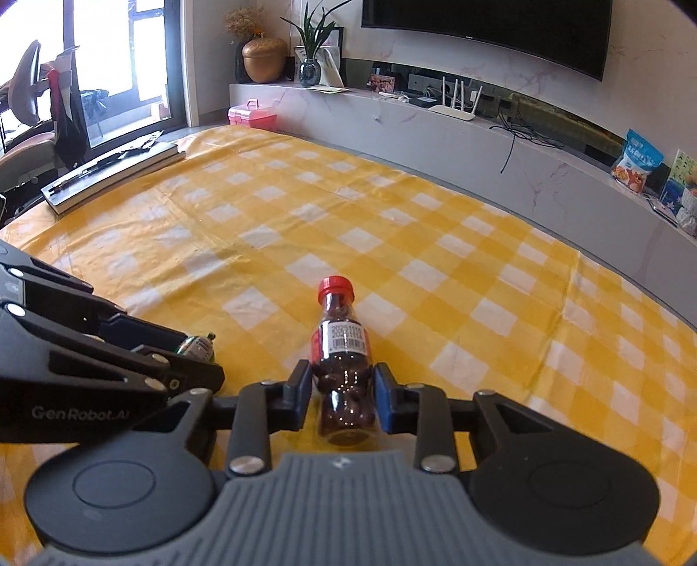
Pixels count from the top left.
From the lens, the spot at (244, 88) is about 1.829m away.
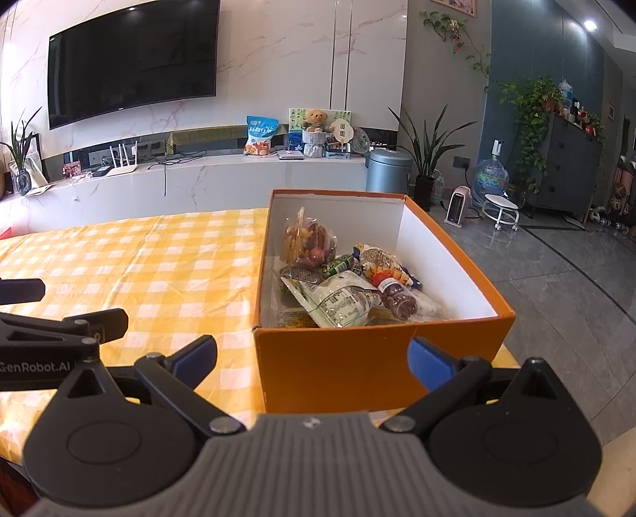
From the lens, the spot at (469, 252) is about 1.402m away.
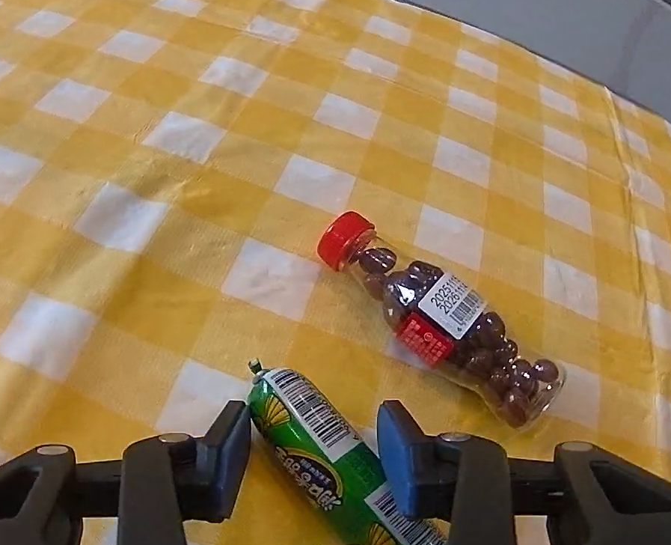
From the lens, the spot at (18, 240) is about 0.185m away.
